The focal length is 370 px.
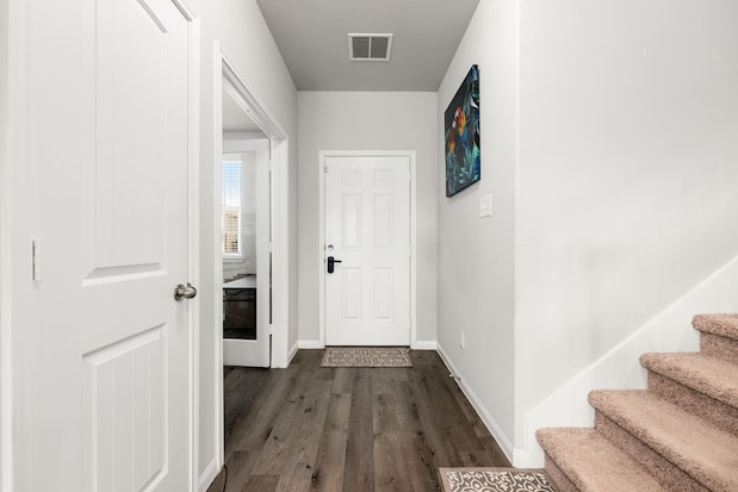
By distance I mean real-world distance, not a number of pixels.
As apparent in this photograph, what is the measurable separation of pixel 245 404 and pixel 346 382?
76 centimetres

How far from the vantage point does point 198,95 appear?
152cm

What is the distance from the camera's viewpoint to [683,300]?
177cm

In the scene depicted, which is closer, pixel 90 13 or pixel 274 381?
pixel 90 13

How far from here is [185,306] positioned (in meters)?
1.47

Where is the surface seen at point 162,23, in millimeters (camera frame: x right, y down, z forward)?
(-722, -780, 1290)

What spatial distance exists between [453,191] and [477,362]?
51.5 inches

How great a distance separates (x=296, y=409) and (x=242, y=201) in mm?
2336

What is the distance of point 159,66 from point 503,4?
5.63ft

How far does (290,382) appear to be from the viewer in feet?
9.40

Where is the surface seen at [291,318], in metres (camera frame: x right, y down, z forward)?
(-0.72, 0.67, 3.44)

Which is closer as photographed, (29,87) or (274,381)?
(29,87)

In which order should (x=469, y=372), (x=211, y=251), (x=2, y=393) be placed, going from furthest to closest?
(x=469, y=372) → (x=211, y=251) → (x=2, y=393)

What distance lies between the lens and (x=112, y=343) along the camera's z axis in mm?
1072

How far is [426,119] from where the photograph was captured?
12.3 feet

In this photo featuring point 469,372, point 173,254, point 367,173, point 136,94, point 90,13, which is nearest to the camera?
point 90,13

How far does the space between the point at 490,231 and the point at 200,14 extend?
1.77 meters

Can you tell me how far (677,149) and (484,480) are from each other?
1859 millimetres

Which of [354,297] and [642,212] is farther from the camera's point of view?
[354,297]

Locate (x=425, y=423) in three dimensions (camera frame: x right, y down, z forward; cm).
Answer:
(33, 106, 223)

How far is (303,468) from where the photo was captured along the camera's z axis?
1.78 meters

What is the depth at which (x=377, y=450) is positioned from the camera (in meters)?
1.94

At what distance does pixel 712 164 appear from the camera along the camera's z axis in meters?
1.87
